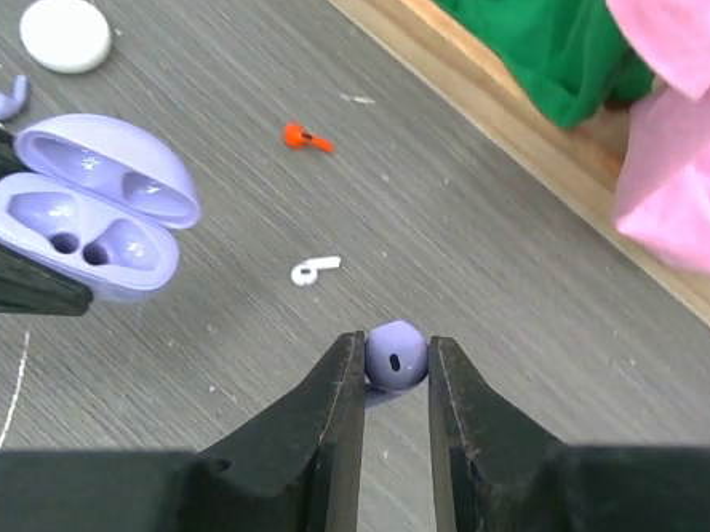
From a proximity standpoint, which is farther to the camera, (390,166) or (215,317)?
(390,166)

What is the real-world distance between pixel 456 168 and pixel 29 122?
26.6cm

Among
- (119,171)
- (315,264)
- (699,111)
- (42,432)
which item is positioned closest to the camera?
(119,171)

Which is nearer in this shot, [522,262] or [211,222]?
[211,222]

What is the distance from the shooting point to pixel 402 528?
0.345 meters

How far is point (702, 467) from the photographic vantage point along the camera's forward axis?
3.2 cm

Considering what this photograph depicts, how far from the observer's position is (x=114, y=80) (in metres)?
0.406

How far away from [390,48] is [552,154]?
137 millimetres

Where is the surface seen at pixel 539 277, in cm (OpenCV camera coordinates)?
(12.3, 0.7, 41.1)

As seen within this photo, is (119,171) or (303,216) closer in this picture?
(119,171)

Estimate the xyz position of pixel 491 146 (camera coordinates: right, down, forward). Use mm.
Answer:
(97, -85, 438)

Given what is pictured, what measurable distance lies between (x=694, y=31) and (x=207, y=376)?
28.6 centimetres

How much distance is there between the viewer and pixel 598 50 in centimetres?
31.2

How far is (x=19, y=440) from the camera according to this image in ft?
1.084

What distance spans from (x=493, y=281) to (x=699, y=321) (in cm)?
15.5

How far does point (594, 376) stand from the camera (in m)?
0.393

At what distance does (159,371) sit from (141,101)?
0.171 m

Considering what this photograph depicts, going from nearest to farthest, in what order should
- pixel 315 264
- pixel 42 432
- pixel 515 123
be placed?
pixel 42 432 → pixel 315 264 → pixel 515 123

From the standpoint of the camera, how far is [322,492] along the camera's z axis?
6.9 cm

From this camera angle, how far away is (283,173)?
15.93 inches

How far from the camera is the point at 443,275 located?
40.0 centimetres

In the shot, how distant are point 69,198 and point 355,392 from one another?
103 mm

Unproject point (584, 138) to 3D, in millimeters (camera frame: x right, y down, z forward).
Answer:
(145, -81, 386)
